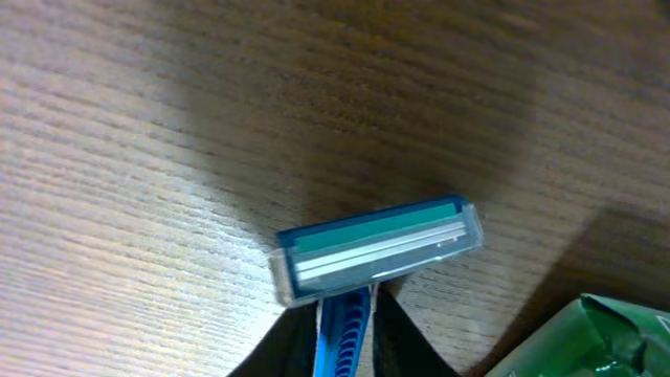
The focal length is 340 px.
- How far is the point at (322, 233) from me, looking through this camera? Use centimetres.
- 6.7 cm
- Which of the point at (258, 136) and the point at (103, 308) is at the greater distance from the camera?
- the point at (103, 308)
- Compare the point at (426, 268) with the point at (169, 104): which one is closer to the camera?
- the point at (169, 104)
